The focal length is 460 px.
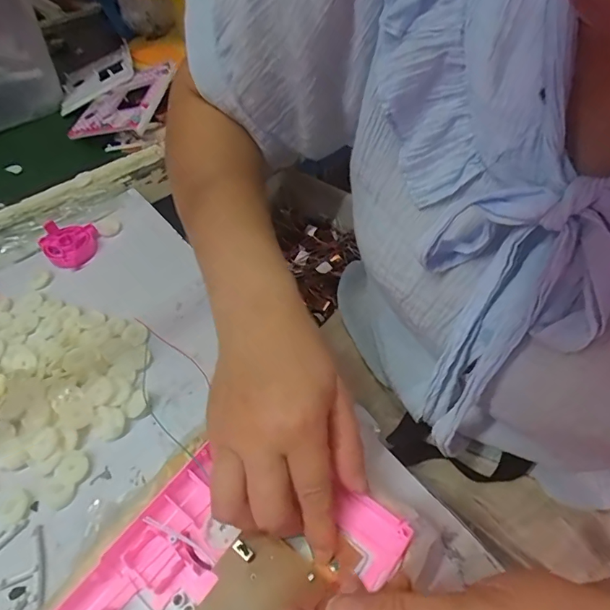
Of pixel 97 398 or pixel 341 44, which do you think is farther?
pixel 97 398

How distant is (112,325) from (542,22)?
0.37 metres

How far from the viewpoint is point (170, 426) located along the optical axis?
0.35 metres

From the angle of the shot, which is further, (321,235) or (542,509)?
(321,235)

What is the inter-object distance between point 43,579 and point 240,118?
0.34 metres

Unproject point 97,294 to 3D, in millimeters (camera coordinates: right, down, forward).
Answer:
(-206, -10, 454)

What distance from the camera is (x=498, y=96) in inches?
8.08

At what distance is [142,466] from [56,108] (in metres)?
0.61

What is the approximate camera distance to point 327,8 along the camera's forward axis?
0.24m

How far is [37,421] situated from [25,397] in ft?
0.08

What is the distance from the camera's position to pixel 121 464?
1.100 ft

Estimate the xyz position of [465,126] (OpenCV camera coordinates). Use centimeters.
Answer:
(8.3, -9.2, 23.5)

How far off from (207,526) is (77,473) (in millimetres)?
117

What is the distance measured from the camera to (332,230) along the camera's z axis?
940mm

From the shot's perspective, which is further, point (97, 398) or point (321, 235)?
point (321, 235)

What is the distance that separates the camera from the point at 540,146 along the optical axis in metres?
0.21

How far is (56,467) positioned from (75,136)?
0.45 m

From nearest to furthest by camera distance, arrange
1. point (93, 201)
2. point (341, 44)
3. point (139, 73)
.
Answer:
point (341, 44) → point (93, 201) → point (139, 73)

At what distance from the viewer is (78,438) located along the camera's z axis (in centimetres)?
33.9

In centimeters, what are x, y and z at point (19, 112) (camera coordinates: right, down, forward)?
(-39.8, -26.9, 63.7)

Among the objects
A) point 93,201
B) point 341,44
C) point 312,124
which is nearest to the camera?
point 341,44

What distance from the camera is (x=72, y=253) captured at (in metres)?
0.46

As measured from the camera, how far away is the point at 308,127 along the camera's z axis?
0.31 m
